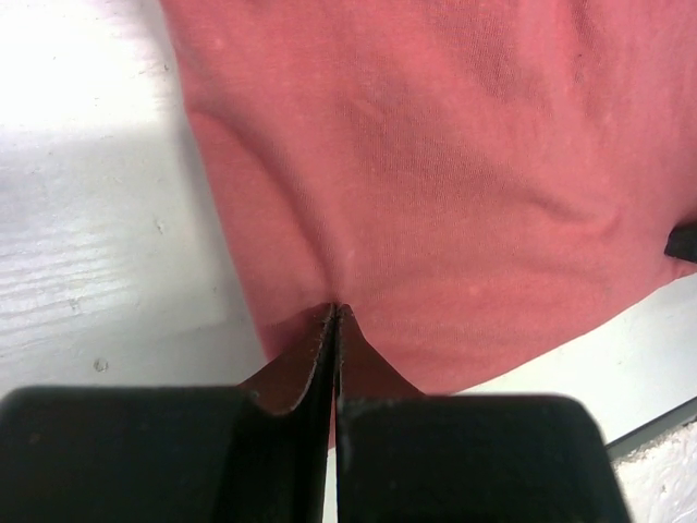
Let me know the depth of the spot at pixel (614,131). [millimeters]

182

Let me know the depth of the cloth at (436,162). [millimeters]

151

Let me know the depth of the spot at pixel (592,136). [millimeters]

177

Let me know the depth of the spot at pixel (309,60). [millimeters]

126

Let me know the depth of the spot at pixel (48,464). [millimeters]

30

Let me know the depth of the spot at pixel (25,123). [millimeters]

107

